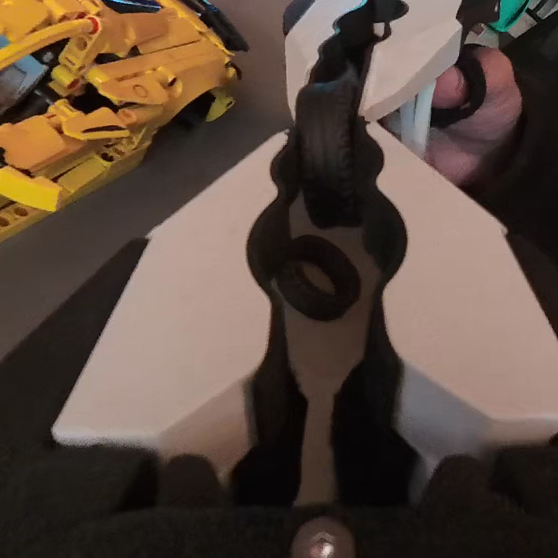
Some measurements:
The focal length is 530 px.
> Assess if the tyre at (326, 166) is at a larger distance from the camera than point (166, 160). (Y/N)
N
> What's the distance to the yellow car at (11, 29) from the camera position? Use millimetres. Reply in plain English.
I'd estimate 156 mm.
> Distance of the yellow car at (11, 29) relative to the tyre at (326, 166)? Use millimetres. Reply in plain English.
Just about 105 mm.
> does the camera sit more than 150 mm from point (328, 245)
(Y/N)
Y
